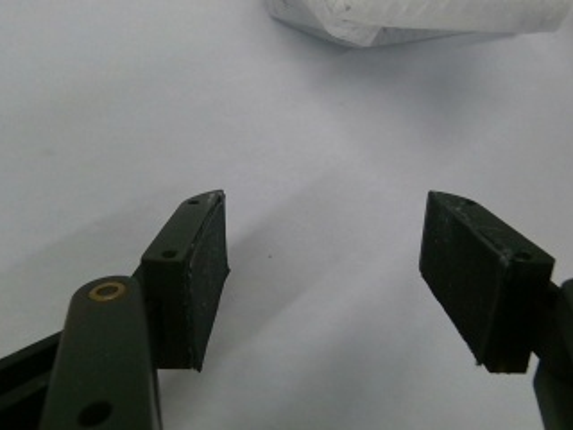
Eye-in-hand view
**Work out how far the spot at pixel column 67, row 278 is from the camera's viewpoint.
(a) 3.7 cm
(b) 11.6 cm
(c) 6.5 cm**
(b) 11.6 cm

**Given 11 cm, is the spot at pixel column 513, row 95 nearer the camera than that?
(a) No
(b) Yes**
(a) No

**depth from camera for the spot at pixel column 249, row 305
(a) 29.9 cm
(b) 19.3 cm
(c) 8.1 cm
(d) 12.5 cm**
(d) 12.5 cm

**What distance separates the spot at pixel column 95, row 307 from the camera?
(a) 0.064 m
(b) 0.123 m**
(a) 0.064 m

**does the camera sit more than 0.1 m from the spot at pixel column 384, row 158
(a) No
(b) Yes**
(b) Yes

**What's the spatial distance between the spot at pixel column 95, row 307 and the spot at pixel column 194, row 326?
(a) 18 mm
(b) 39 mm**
(a) 18 mm

